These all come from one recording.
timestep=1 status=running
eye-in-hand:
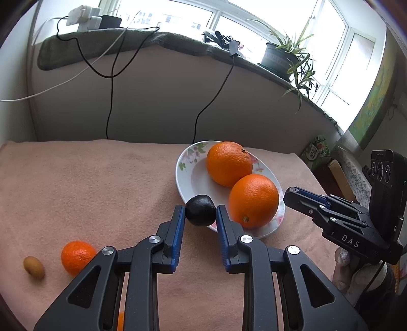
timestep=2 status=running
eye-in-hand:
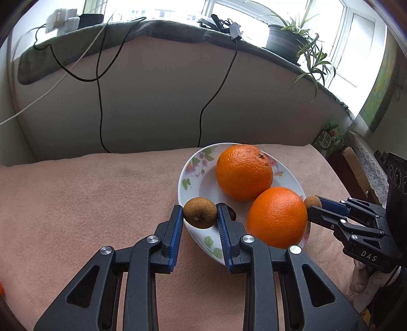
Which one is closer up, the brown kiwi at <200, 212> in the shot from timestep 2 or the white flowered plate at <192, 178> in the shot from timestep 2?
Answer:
the brown kiwi
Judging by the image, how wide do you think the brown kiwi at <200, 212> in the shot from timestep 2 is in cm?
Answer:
2.6 centimeters
